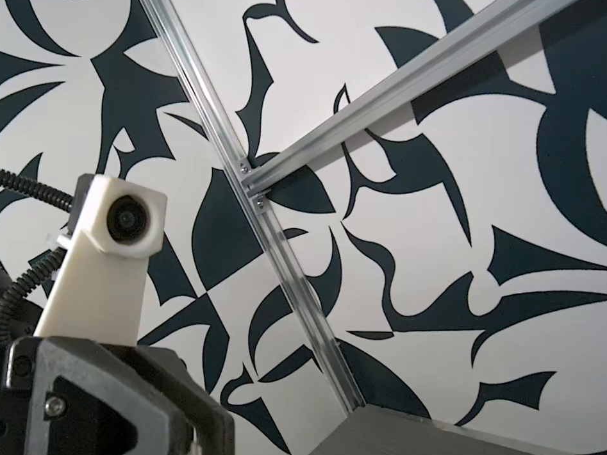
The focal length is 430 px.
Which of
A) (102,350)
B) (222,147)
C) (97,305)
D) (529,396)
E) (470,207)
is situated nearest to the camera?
(102,350)

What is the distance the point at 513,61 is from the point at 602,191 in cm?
12.4

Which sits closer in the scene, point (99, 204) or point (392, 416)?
point (99, 204)

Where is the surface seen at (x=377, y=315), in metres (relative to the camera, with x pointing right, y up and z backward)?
(0.103, -0.128, -0.677)

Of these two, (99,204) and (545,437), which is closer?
(99,204)

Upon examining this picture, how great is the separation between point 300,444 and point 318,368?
129 millimetres

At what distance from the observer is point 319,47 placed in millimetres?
552

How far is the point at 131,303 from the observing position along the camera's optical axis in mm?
184

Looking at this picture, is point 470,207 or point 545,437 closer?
point 470,207

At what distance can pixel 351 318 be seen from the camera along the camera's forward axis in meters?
0.729

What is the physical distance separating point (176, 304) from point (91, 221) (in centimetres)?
51.7

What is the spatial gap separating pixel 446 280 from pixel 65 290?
0.485m

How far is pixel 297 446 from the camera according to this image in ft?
2.428

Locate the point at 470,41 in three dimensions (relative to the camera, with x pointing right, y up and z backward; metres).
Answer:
(0.128, 0.139, -0.413)

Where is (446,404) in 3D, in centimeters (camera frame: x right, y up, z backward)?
(19.4, -23.9, -65.0)

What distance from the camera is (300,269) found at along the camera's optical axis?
0.774 meters

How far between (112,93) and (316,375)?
57.4cm

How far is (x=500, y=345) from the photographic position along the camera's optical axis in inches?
21.63

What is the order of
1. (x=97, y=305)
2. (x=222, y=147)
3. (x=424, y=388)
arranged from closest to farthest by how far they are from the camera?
(x=97, y=305), (x=424, y=388), (x=222, y=147)

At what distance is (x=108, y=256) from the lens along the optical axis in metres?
0.178

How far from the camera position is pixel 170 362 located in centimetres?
16.8

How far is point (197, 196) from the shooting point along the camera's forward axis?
2.339ft

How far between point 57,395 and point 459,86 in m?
0.436
